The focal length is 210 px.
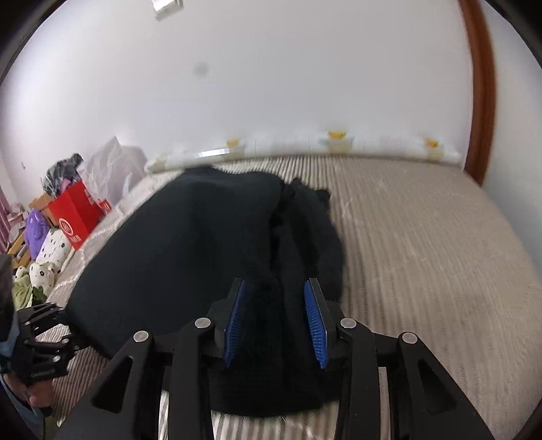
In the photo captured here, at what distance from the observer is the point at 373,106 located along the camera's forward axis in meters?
0.368

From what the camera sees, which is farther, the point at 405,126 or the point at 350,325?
the point at 405,126

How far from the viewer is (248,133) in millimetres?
473

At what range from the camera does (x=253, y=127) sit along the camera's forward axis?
1.510 ft

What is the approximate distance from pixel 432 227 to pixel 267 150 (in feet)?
1.208

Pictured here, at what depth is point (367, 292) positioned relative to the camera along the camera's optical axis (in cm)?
19.6

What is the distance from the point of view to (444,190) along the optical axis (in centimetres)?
30.0

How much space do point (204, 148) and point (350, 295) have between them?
50.1 cm

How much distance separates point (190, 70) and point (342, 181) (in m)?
0.443

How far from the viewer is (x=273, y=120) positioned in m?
0.442

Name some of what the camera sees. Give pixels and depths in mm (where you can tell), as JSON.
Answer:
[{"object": "quilt", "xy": [423, 257], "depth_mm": 210}, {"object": "garment", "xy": [176, 244]}]

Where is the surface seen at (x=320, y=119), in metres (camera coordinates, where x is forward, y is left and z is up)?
(0.420, -0.108, 0.246)

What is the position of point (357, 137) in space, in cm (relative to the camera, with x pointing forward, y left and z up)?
(42.1, -19.3, 20.8)

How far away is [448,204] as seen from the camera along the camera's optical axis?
27.1 centimetres

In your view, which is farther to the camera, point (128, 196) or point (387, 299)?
point (128, 196)

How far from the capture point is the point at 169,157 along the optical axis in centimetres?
52.1

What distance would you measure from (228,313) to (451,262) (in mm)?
268

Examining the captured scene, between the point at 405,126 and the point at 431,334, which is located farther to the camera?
the point at 405,126
